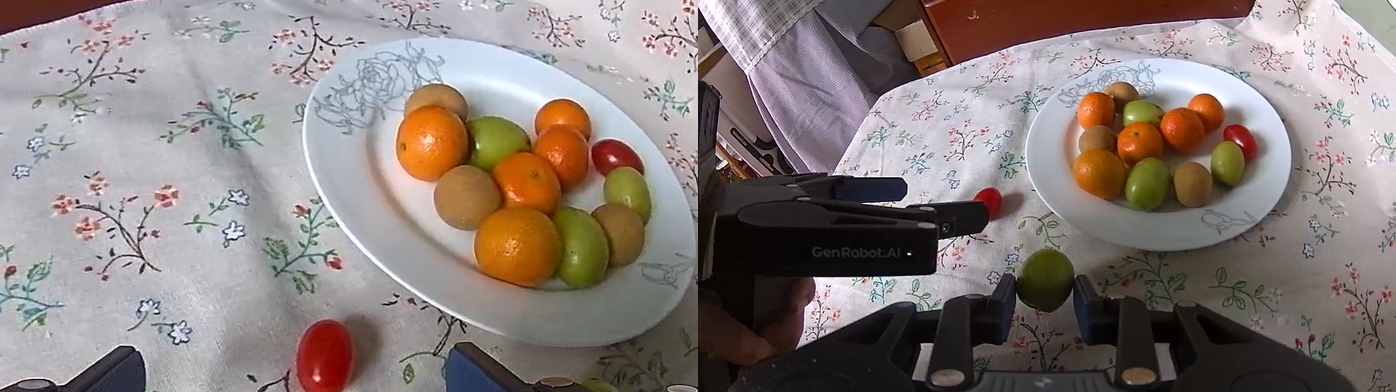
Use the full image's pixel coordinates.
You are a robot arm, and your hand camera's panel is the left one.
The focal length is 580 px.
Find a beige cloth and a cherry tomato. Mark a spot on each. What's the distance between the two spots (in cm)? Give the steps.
Beige cloth: pixel (112, 176), depth ≈ 24.6 cm
Cherry tomato: pixel (324, 357), depth ≈ 18.8 cm
Offset in the image plane ≈ 11.1 cm
Depth offset = 24.6 - 18.8 = 5.8 cm
Total distance = sqrt(offset in the image plane^2 + depth offset^2) = sqrt(11.1^2 + 5.8^2) = 12.5 cm
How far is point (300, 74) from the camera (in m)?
0.309
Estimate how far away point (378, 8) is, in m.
0.369
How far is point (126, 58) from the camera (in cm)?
29.7
